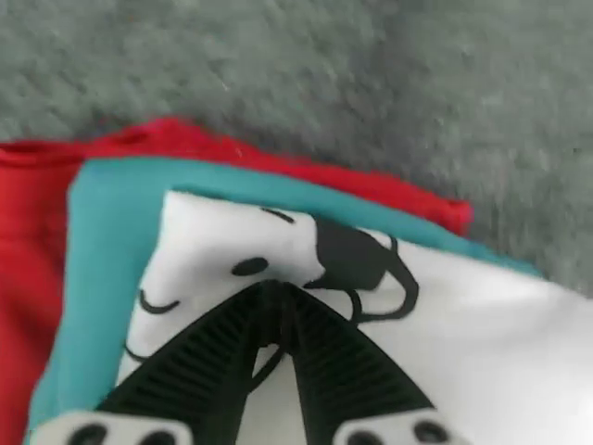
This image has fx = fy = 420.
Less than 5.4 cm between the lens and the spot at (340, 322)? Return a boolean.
false
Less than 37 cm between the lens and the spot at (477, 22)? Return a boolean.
true
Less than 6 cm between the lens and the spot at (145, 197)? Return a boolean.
false
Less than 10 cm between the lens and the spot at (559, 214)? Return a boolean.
false
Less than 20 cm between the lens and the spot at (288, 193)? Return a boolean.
true
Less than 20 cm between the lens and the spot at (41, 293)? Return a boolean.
true
